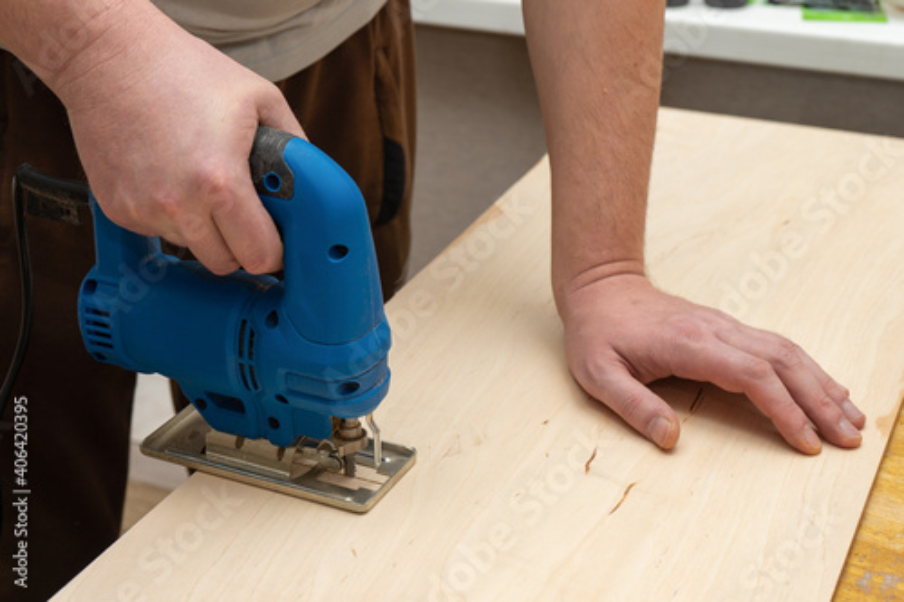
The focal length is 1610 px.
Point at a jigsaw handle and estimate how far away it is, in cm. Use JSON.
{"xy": [306, 239], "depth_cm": 80.4}
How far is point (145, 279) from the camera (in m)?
0.865
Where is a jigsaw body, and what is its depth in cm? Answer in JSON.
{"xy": [259, 331], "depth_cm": 83.8}
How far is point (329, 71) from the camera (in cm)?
115.4
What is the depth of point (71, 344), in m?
1.060
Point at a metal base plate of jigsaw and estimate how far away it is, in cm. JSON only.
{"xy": [264, 476], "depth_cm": 88.4}
